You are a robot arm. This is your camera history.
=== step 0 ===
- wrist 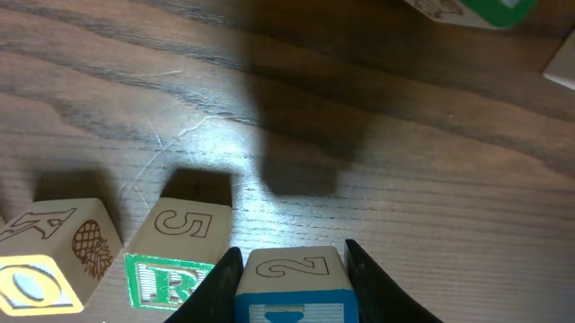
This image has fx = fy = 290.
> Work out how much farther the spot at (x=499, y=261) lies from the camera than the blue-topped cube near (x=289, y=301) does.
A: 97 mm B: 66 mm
B
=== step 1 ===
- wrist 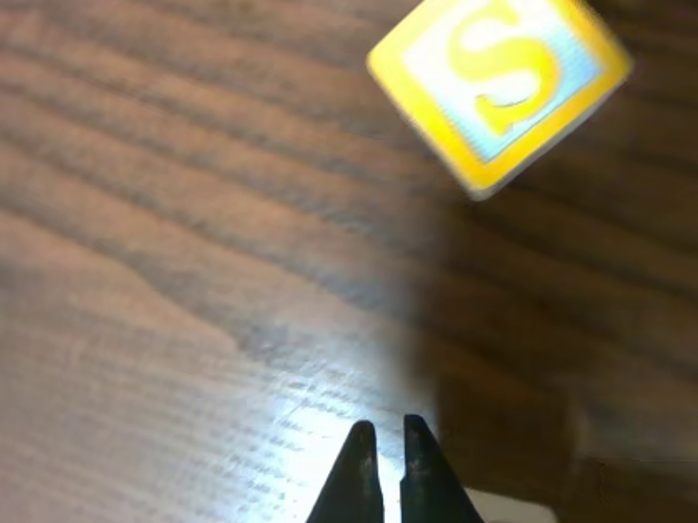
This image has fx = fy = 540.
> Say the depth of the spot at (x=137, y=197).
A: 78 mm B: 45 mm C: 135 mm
C
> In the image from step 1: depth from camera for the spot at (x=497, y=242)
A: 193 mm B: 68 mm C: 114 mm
C
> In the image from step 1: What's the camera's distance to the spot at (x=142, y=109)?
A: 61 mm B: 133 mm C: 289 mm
B
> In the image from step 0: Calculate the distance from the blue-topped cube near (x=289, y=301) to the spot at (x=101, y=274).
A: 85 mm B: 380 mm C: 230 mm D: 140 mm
A
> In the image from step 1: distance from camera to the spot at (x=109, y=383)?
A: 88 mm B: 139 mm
B
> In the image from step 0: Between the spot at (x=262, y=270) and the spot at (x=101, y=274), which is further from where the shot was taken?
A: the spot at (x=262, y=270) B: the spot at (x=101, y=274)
B
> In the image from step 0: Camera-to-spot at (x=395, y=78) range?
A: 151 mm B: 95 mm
B
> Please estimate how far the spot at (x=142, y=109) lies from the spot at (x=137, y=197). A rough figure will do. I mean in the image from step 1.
21 mm
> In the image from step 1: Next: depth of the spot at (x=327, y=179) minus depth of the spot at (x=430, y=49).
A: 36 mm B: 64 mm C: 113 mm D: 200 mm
A
